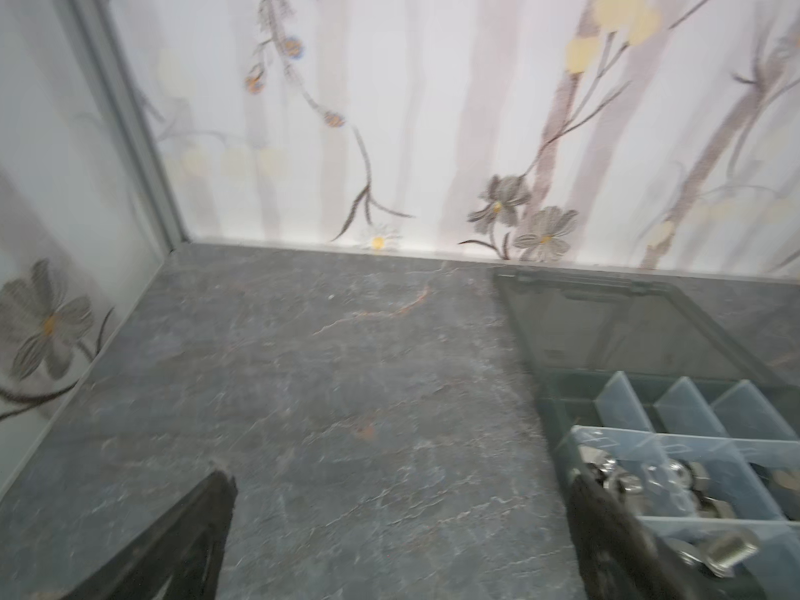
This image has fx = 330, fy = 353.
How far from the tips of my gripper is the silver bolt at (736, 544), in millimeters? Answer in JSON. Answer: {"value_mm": 341}
